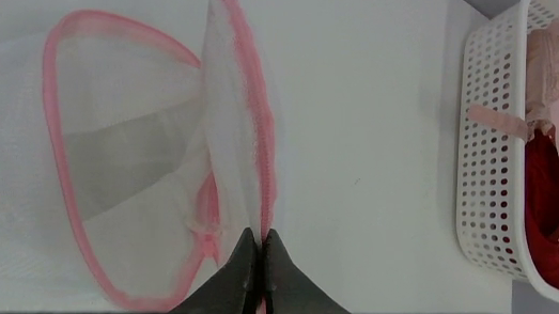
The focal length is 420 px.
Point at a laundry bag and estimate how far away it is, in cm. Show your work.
Pixel: (98, 156)
Edges: (101, 12), (101, 287)
Size in the image = 287 - 12 = 275 px
Real size: about 18.6 cm
Depth = focal length * real size / size in the image = 420 * 18.6 / 275 = 28.4 cm
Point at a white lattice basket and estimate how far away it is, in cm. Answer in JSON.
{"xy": [491, 197], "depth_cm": 42.9}
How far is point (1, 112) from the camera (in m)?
0.25
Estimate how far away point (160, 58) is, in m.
0.30
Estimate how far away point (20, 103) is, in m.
0.25
